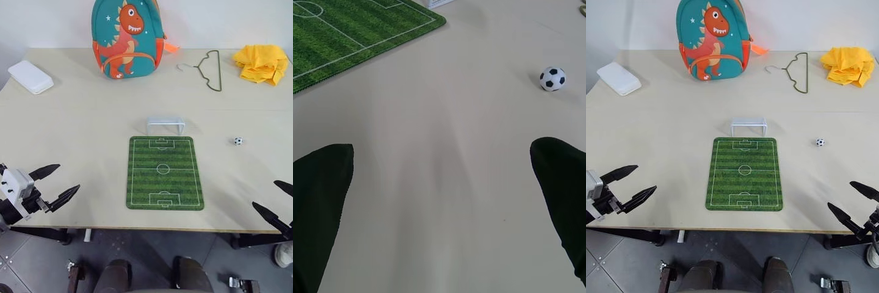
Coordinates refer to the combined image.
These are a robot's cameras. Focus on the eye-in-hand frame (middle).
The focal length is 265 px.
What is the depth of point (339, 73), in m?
0.216
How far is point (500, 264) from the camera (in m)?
0.138
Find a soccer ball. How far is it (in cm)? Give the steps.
Location: (552, 79)
Opposite edges: (539, 79), (566, 79)
Apparent size = 566 − 539 = 27 px
Actual size ≈ 2.5 cm
Depth = focal length × actual size / apparent size = 265 × 2.5 / 27 = 24.5 cm
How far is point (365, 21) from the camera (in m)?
0.282
